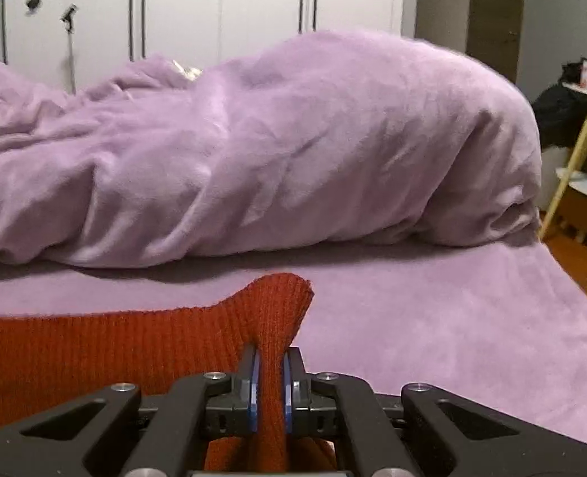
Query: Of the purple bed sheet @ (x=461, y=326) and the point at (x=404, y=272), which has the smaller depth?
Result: purple bed sheet @ (x=461, y=326)
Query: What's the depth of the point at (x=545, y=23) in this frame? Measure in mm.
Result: 2030
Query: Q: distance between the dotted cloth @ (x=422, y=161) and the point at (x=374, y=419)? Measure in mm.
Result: No dotted cloth in view.
